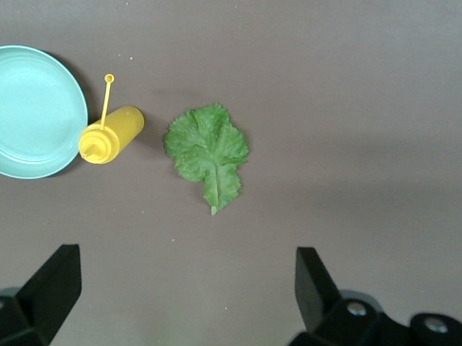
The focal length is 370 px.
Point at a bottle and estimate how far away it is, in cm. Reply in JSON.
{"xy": [111, 136], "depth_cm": 41.1}
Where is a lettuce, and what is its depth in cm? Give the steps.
Location: (209, 150)
Edges: (183, 114), (238, 192)
Apparent size = √((238 − 183)² + (192 − 114)²) = 95 px
True size ≈ 14.8 cm
Distance = focal length × true size / apparent size = 370 × 14.8 / 95 = 57.6 cm
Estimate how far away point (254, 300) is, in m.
0.611
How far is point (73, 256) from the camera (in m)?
0.143
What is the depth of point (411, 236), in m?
0.581
